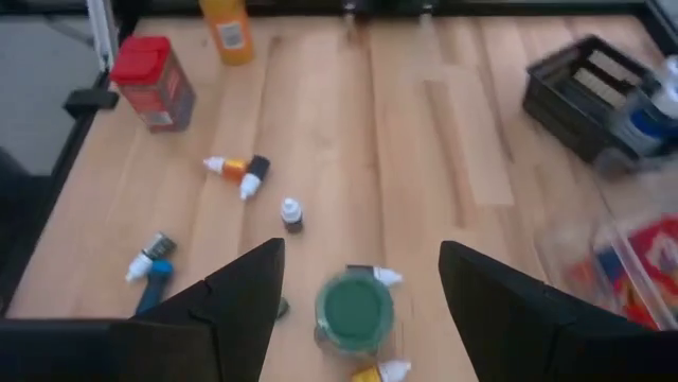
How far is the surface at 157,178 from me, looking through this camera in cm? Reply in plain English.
The surface at 157,178 is at a depth of 36.3 centimeters.
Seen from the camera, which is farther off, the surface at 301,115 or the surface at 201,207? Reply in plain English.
Depth comparison of the surface at 301,115 and the surface at 201,207: the farther is the surface at 301,115.
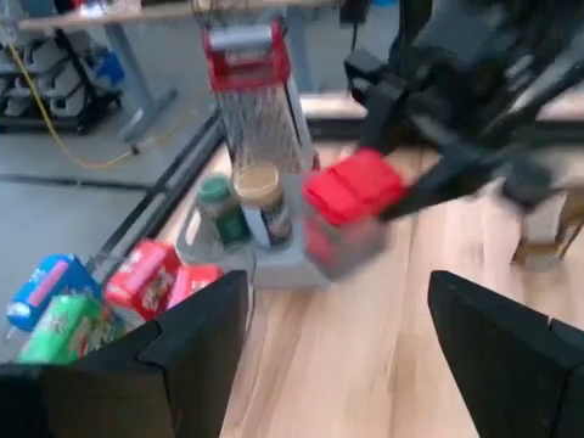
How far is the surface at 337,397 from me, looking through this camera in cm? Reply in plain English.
The surface at 337,397 is at a depth of 40.0 centimeters.
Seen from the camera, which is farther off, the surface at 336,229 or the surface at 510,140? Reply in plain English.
Depth comparison of the surface at 336,229 and the surface at 510,140: the farther is the surface at 510,140.
